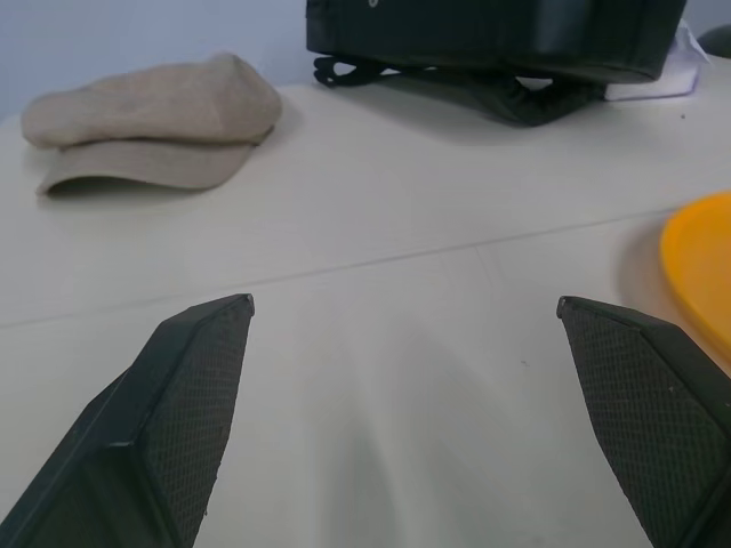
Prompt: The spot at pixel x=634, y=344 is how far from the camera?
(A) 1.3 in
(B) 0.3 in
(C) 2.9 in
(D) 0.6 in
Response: C

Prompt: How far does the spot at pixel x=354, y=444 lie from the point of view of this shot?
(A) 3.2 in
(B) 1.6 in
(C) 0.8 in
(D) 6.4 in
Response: D

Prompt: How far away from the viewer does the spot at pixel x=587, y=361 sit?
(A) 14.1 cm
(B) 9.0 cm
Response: B

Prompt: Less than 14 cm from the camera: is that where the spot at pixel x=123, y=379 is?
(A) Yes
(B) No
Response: A

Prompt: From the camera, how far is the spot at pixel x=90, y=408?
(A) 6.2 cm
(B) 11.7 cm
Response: A

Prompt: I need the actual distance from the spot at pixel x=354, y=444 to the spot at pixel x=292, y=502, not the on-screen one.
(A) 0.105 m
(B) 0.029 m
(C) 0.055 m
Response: B

